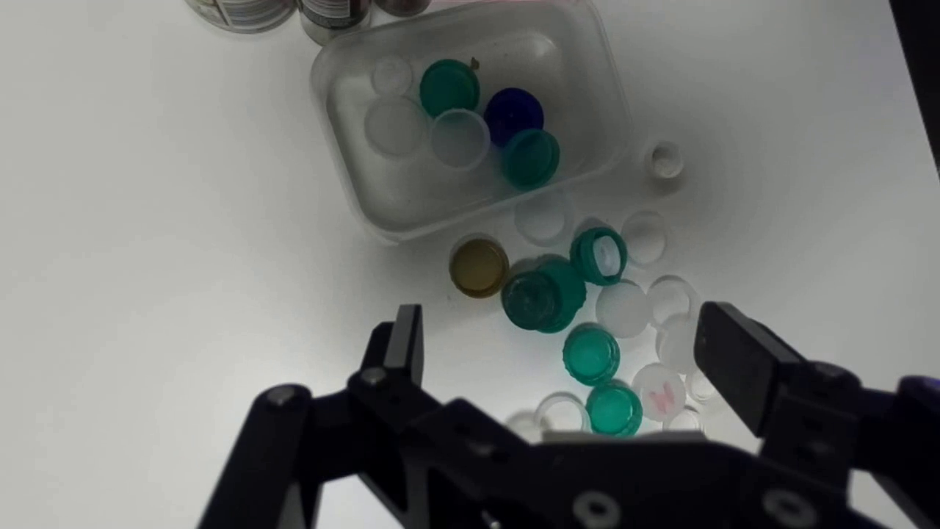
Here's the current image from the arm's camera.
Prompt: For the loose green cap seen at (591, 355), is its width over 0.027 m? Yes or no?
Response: yes

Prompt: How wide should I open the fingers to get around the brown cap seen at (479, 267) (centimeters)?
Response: Around 4.2 cm, I'd say.

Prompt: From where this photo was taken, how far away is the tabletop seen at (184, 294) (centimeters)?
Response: It's about 30.7 cm away.

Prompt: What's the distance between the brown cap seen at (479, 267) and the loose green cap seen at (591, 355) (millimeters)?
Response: roughly 101 mm

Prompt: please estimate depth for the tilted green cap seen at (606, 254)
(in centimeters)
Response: The tilted green cap seen at (606, 254) sits about 34.5 cm away.

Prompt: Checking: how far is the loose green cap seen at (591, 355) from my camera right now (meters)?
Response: About 0.354 m from the camera.

